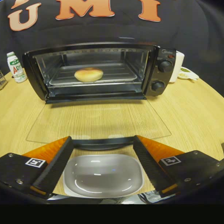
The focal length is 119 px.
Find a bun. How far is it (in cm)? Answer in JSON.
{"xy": [88, 74], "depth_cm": 29.4}
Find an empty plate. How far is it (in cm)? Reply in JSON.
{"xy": [103, 177], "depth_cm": 16.9}
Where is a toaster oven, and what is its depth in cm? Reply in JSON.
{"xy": [163, 71], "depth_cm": 26.1}
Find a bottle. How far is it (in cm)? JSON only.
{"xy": [17, 68], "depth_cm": 44.8}
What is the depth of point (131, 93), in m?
0.338
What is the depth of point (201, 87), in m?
0.460
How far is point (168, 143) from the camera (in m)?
0.226
